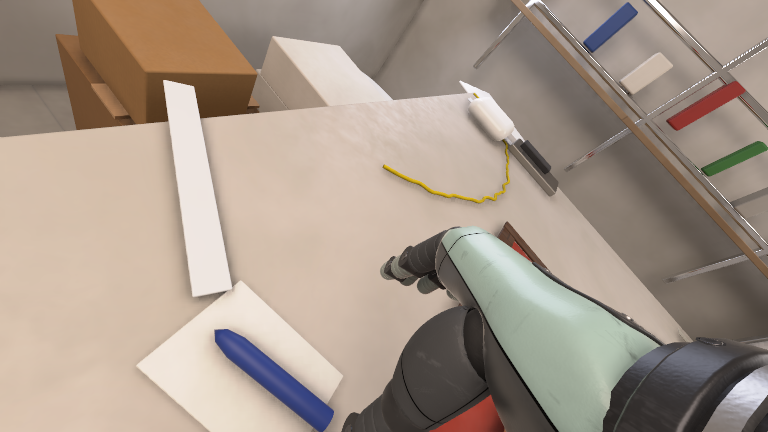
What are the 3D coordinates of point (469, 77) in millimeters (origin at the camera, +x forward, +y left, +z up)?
(2120, -650, 1053)

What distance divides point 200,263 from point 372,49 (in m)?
2.302

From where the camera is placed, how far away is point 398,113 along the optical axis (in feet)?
2.806

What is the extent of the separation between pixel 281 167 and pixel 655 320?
165.8 cm

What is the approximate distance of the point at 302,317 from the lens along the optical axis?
37.0cm

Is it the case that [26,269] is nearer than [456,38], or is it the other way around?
[26,269]

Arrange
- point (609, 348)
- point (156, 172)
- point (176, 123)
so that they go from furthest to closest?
1. point (176, 123)
2. point (156, 172)
3. point (609, 348)

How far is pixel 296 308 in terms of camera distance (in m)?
0.372

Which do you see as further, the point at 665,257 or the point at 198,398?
the point at 665,257

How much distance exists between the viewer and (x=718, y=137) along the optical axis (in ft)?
5.068

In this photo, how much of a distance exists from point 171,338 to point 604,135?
233.7 cm

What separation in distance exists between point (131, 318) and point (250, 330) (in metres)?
0.111

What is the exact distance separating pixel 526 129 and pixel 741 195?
3.938 ft

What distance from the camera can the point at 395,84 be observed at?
2.465m

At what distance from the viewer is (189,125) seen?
0.413 m

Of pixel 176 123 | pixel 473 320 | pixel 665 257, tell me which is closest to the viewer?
pixel 473 320

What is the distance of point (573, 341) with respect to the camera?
0.065 meters

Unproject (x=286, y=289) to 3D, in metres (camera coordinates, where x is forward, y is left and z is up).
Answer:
(0.378, 0.132, -0.100)

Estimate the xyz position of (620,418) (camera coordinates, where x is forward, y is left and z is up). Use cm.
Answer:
(5.0, -4.3, -3.7)

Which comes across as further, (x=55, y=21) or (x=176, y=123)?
(x=55, y=21)

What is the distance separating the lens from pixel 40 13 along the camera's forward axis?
0.878 metres

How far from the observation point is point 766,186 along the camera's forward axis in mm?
1514

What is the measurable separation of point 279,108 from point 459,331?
1332 mm
